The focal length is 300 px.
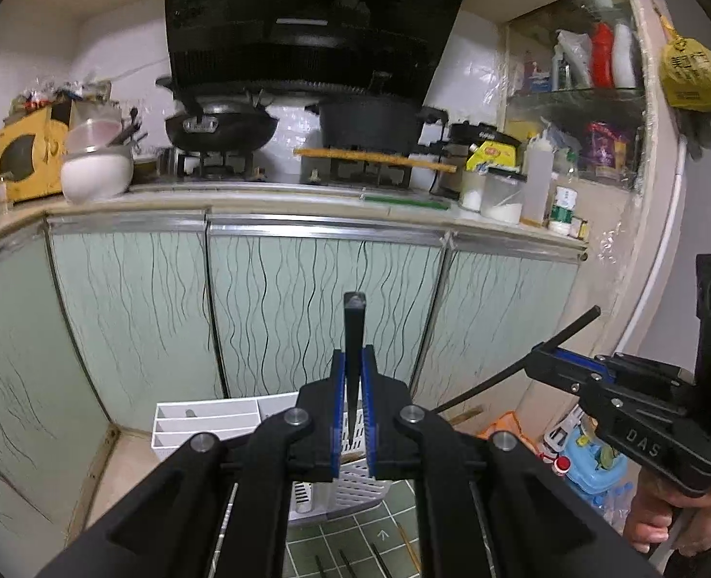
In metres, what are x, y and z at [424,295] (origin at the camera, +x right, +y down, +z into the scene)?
(0.141, 0.014, 0.595)

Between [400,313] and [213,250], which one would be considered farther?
[400,313]

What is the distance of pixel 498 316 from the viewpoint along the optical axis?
25.03 inches

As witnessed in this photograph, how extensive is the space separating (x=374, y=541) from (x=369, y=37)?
1.145 m

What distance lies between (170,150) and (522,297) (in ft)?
3.622

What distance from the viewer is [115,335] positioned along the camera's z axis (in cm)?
52.6

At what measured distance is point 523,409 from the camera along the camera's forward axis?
0.817 meters

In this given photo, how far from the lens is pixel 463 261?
560 mm

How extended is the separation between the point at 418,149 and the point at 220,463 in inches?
31.33

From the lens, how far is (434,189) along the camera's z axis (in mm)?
986

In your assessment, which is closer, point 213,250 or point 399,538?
point 399,538

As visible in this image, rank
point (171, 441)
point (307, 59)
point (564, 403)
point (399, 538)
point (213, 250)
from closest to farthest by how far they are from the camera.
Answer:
1. point (171, 441)
2. point (399, 538)
3. point (213, 250)
4. point (564, 403)
5. point (307, 59)

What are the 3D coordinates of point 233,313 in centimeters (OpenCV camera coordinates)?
(-24.1, 4.9, 55.3)

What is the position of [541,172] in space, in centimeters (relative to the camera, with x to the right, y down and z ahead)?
(46.3, -28.6, 59.3)

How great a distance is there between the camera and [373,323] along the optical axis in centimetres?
60.6

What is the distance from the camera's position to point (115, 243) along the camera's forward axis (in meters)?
0.446

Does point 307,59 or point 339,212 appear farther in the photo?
point 307,59

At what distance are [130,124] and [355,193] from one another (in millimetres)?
504

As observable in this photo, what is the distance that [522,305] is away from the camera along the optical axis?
2.100 feet

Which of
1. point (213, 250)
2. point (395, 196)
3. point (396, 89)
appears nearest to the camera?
point (213, 250)

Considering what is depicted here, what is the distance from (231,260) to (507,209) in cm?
58.6

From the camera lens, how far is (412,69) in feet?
2.493

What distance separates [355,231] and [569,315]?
0.641 m
